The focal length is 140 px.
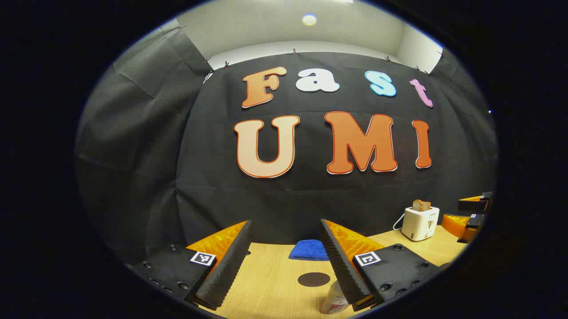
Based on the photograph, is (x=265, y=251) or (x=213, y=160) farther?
(x=213, y=160)

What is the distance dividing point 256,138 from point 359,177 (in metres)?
0.481

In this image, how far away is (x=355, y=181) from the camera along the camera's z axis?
1.760 feet

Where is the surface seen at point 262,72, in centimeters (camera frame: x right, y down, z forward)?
(-12.4, -60.3, 68.5)

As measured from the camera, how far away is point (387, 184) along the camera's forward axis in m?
0.517

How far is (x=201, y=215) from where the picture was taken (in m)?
0.566

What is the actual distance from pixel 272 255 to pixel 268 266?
0.085 metres

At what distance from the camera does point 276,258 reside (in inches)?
16.83

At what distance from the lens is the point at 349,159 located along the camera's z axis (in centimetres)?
54.7

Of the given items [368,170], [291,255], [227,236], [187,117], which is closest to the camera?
[227,236]

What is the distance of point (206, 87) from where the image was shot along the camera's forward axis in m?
0.735

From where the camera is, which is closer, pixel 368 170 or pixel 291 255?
pixel 291 255

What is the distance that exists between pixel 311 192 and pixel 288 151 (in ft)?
0.703

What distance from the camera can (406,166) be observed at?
48.0 cm

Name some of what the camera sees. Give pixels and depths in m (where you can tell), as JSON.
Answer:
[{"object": "pale wooden worktop", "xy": [270, 283]}, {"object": "folded blue cloth", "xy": [309, 250], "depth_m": 0.448}, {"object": "dark round coaster", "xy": [313, 279]}, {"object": "white toaster", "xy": [420, 223]}, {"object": "bottle", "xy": [333, 301]}]

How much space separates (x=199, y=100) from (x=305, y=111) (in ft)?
2.154

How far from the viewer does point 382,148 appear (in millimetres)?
525

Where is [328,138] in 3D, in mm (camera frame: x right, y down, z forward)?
(188, -109, 574)
